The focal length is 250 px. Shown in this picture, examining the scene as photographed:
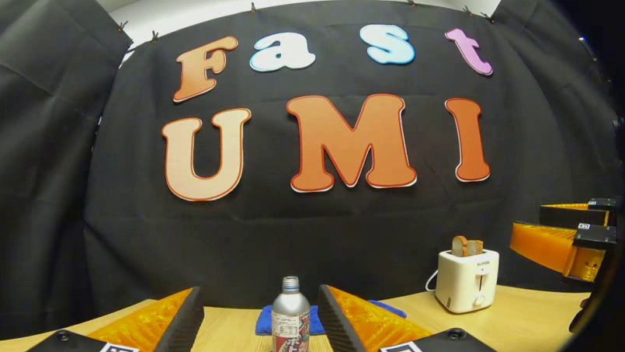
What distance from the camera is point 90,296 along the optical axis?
0.445 meters

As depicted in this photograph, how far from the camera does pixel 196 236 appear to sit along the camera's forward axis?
23.52 inches

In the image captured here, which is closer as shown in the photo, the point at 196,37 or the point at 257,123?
the point at 257,123

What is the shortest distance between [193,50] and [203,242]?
91.9 cm

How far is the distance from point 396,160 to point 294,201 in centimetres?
31.0

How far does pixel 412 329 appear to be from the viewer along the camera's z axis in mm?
88

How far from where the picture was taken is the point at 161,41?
932mm

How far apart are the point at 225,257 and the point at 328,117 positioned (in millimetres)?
520

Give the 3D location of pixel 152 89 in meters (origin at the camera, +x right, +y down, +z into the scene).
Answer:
(-0.626, -0.416, 0.800)

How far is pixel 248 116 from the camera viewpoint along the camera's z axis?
706mm

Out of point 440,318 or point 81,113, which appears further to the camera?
point 81,113

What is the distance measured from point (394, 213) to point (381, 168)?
0.467 feet

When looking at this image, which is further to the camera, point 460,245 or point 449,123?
point 449,123

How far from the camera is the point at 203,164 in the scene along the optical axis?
661 mm

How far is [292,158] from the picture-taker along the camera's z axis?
66.0 cm

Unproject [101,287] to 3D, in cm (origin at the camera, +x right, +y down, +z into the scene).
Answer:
(-63.2, 40.4, 48.4)

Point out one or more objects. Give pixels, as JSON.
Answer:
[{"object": "white toaster", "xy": [467, 277]}, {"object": "silver water bottle", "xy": [291, 325]}]

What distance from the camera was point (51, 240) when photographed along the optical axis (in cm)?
36.5
